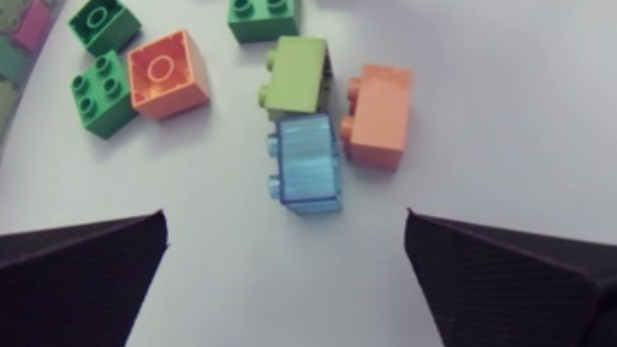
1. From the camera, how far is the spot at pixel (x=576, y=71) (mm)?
Maybe 156 mm.
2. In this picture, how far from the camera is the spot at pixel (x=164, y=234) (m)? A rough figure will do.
Estimated at 0.11 m.
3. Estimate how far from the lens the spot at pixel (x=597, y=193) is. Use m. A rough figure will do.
It's 0.14 m away.
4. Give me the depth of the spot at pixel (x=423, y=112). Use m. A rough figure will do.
It's 0.16 m away.
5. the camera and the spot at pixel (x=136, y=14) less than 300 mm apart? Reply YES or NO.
YES
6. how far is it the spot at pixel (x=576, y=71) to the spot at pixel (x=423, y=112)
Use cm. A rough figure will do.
That's roughly 9 cm.
